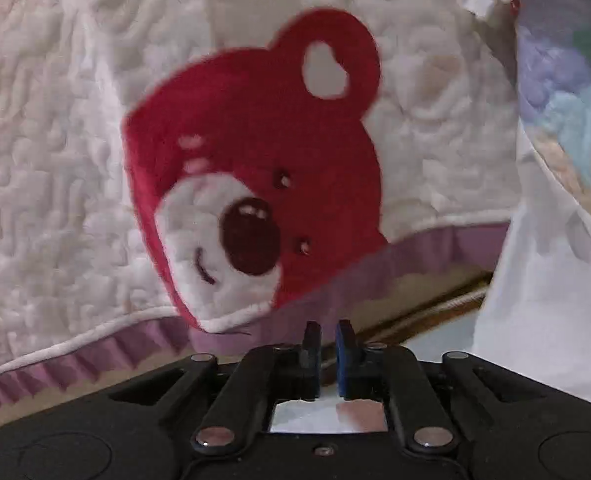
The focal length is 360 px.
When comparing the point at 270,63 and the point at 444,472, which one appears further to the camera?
the point at 270,63

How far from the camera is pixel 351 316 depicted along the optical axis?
0.872 feet

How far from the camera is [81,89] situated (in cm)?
18.9

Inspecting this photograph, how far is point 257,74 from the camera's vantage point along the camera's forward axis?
187mm

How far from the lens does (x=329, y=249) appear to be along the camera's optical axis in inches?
9.32

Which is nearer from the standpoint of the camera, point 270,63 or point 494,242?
point 270,63

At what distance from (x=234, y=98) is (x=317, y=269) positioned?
0.384 ft

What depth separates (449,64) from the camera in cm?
19.9

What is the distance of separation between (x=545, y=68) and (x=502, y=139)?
2.69 inches

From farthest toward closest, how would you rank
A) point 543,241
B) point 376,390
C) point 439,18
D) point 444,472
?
1. point 543,241
2. point 439,18
3. point 376,390
4. point 444,472

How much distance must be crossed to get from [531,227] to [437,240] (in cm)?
7.6

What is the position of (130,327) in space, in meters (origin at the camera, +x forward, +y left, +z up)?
(0.281, 0.138, -0.072)

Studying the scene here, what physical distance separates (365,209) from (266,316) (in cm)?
9.5

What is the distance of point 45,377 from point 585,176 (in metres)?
0.492

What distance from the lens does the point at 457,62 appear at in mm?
198

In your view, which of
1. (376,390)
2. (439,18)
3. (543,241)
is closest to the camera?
(376,390)

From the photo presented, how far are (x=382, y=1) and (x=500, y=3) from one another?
0.239ft

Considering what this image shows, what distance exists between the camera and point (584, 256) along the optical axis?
0.197 m

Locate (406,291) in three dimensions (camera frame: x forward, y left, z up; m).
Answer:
(0.286, -0.089, -0.041)

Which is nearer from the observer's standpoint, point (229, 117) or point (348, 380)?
point (348, 380)

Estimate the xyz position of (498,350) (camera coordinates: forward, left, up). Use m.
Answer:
(0.246, -0.156, -0.086)

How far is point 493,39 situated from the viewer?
0.185 metres

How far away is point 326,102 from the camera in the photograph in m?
0.207
